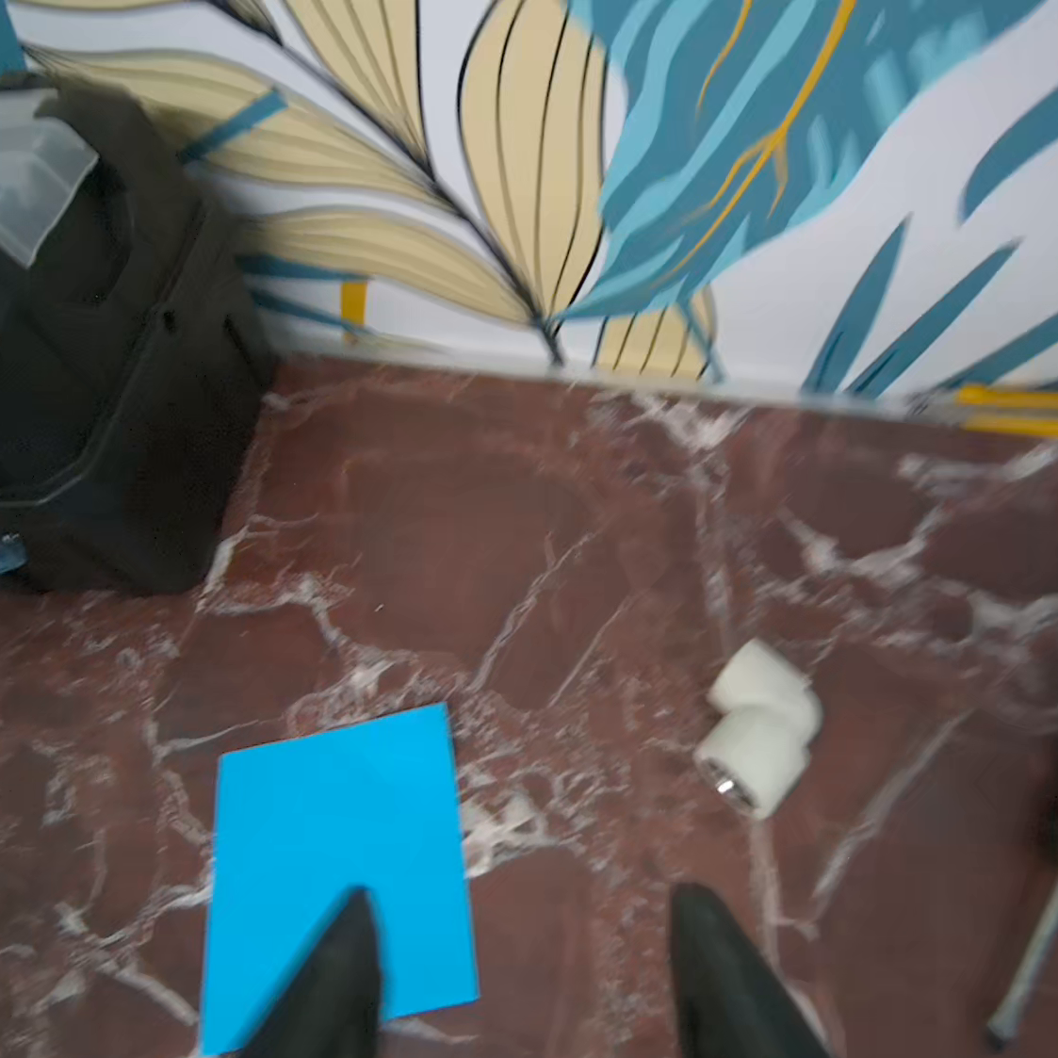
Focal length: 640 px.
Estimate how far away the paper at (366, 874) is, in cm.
30.3
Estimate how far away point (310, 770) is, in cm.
31.9
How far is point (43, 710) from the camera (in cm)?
34.9
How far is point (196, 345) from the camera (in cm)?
34.9
